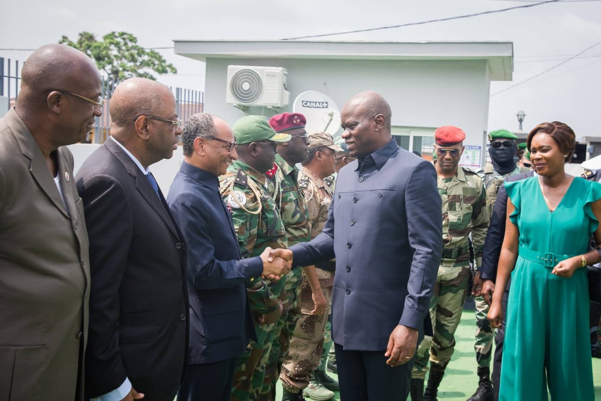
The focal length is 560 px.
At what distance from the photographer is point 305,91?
11.9 m

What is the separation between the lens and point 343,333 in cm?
310

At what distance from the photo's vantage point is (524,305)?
12.1 feet

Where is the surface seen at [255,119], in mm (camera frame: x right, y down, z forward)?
(-326, -590, 4095)

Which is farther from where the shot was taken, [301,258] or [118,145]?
[301,258]

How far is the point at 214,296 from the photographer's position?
2.98m

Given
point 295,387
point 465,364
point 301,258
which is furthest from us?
point 465,364

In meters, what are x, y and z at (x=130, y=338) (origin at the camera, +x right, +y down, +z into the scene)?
(-0.70, 0.56, 2.29)

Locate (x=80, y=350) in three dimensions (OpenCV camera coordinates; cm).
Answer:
(-81, 55, 205)

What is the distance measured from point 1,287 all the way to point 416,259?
192 centimetres

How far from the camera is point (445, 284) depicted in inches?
186

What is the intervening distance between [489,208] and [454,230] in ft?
2.81

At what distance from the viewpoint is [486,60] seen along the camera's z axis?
10.9 m

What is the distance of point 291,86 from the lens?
1245 cm

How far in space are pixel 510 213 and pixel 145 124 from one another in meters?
2.62

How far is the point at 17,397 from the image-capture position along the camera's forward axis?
1.81 meters

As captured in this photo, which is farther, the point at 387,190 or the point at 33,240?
the point at 387,190

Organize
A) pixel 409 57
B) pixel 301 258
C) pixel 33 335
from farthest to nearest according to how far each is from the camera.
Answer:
pixel 409 57, pixel 301 258, pixel 33 335

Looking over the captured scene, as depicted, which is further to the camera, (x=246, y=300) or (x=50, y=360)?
(x=246, y=300)

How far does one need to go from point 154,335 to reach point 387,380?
1.32 m

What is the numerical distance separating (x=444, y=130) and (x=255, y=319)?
2472mm

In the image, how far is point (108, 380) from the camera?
216 centimetres

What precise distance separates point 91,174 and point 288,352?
9.30 ft
